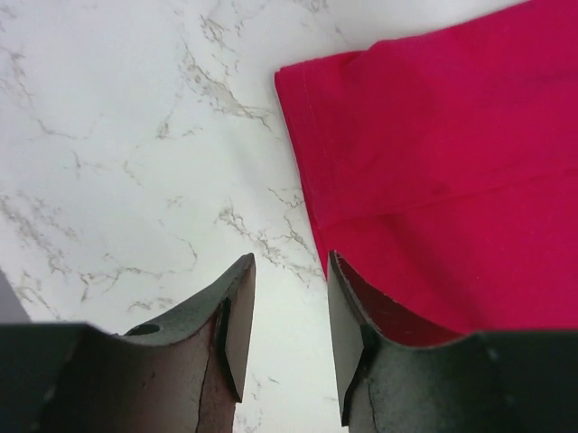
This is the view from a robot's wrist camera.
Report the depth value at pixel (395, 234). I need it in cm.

23.1 cm or so.

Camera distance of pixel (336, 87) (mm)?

212 mm or so.

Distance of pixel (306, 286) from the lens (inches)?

Somewhere near 9.9 in.

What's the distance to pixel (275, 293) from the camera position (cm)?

It's roughly 25.4 cm from the lens.

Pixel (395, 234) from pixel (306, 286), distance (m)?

About 0.071 m.

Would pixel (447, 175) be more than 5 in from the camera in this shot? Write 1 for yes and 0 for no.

1

